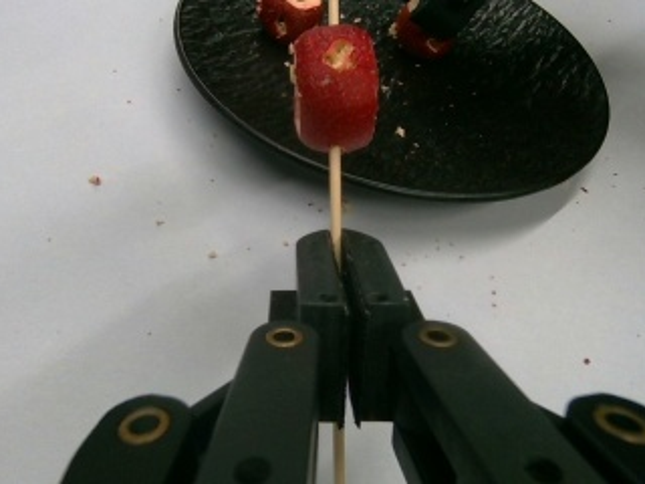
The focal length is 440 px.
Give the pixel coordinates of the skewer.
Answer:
[331,186]

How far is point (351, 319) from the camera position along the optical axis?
84 mm

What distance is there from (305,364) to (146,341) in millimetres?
86

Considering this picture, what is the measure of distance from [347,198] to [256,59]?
3.21 inches

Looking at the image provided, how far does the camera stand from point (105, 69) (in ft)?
0.651

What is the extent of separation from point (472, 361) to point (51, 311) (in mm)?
125

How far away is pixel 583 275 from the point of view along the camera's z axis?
17.9 cm

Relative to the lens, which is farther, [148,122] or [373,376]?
[148,122]

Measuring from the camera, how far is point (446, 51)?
0.234 m

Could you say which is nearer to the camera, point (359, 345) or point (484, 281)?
point (359, 345)

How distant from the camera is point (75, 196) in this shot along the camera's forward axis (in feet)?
0.513

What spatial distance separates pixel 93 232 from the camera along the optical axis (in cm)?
14.9

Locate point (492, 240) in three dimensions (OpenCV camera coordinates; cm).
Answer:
(6.8, 0.0, 18.1)

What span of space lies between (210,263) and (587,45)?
28.4 centimetres

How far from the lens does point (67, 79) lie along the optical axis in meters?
0.190

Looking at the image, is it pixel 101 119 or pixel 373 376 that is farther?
pixel 101 119

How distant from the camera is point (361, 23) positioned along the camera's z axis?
0.794 ft

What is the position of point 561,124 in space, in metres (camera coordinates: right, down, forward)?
(0.108, -0.054, 0.206)
